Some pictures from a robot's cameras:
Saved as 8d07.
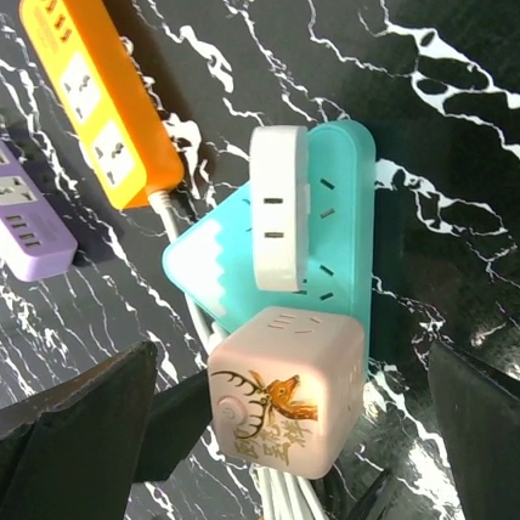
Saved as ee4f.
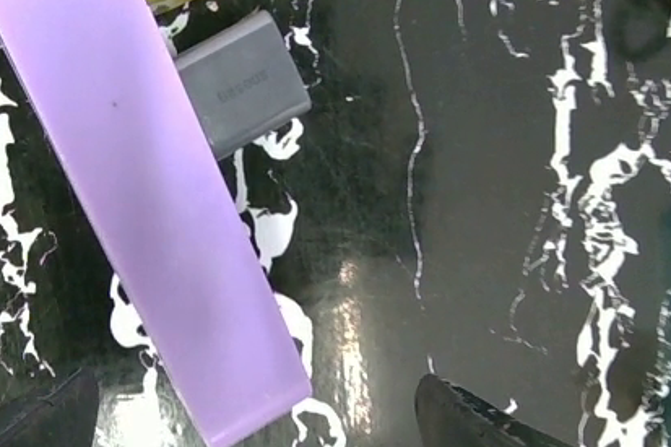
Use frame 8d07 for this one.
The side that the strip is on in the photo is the right.
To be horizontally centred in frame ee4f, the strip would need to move right.
